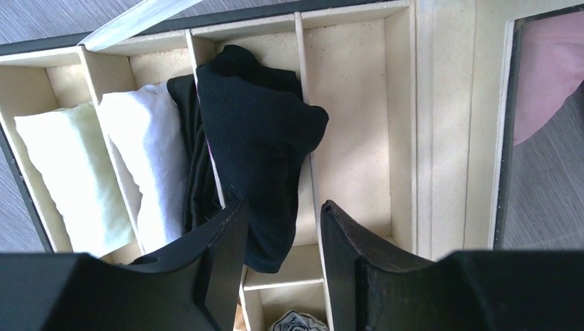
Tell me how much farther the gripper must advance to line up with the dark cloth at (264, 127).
I'd say 0.023 meters.
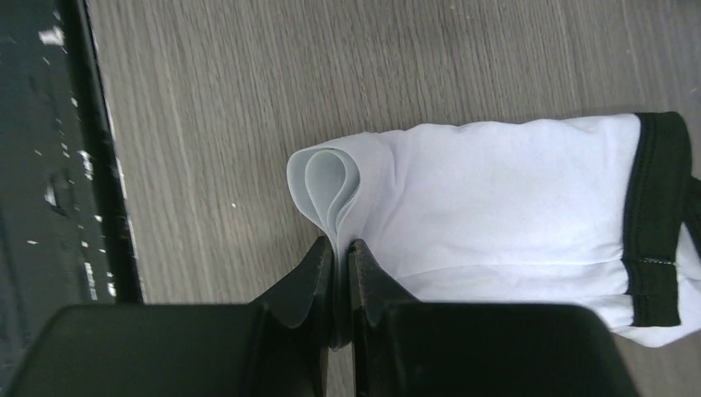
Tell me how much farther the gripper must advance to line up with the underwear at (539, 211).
I'd say 0.021 meters.
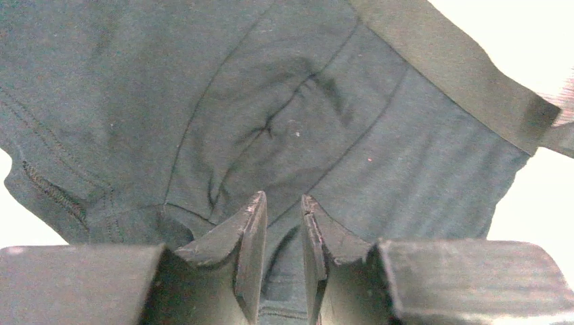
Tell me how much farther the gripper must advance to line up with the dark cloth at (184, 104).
I'd say 0.047 meters.
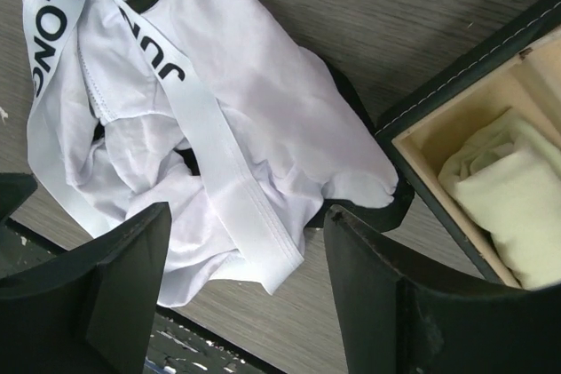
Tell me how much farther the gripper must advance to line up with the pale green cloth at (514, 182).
I'd say 0.012 meters.
